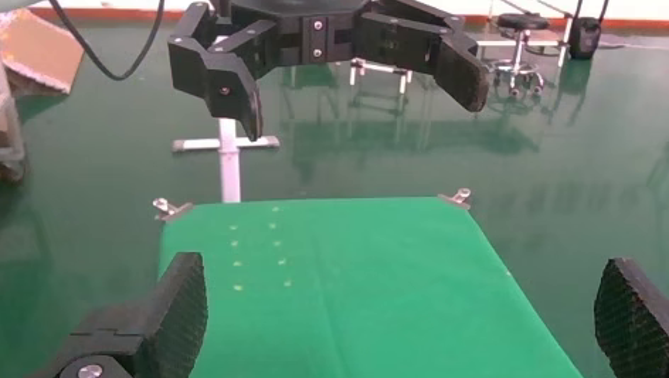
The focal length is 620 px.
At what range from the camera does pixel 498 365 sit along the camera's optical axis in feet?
2.749

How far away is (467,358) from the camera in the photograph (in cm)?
85.3

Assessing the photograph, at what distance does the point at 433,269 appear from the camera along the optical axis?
1.043 m

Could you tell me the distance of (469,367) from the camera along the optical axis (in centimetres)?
83.8

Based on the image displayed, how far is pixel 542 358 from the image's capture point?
2.764ft

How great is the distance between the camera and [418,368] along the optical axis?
2.771ft

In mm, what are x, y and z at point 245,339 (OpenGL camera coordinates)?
(-132, -226, -919)

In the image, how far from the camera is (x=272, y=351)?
894 millimetres

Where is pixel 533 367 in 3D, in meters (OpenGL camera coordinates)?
(0.277, -0.249, -0.829)

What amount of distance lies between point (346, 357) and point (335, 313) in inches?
3.90

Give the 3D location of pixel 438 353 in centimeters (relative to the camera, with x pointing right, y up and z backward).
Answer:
(15.0, -23.7, -86.8)

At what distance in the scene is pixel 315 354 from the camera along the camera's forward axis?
0.880 m

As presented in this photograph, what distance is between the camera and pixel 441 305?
961 millimetres
